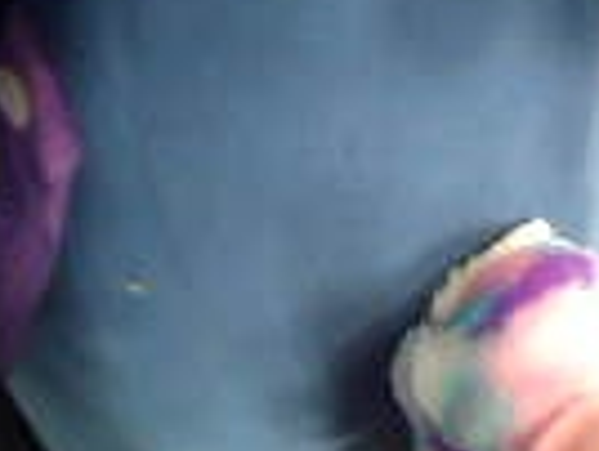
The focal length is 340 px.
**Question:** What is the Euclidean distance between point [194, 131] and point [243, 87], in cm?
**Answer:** Just about 1.1 centimetres.

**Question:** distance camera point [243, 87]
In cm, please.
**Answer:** Depth: 5.5 centimetres.

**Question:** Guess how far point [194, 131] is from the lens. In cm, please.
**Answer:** 5.8 centimetres from the camera.

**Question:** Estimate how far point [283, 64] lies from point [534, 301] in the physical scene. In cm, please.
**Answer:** Roughly 7.3 centimetres.

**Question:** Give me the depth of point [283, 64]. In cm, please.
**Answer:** 5.2 centimetres, roughly.

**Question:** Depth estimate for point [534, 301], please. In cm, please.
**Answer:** Its depth is about 6.6 centimetres.

